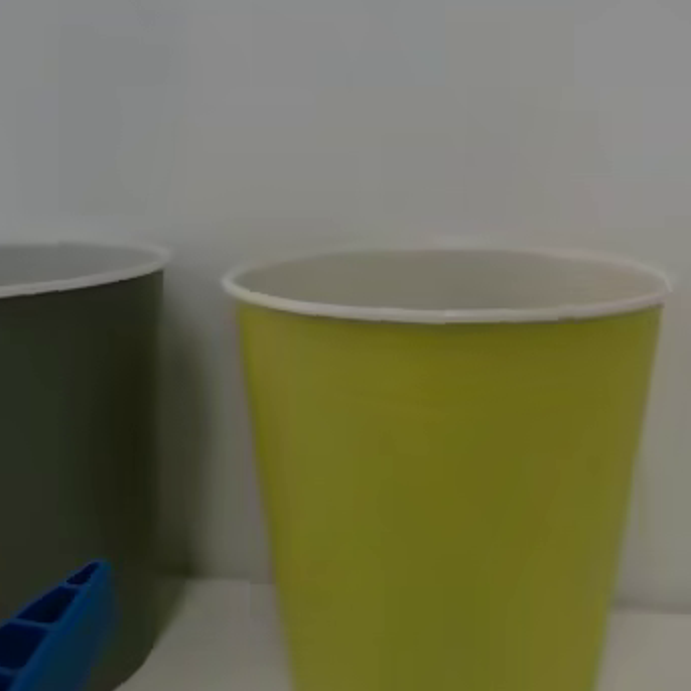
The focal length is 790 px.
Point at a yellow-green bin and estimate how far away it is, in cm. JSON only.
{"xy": [452, 528], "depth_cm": 30.7}
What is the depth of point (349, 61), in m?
0.437
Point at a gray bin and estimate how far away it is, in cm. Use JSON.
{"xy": [41, 446], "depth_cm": 35.7}
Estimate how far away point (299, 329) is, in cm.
29.3
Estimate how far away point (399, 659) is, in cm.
33.2
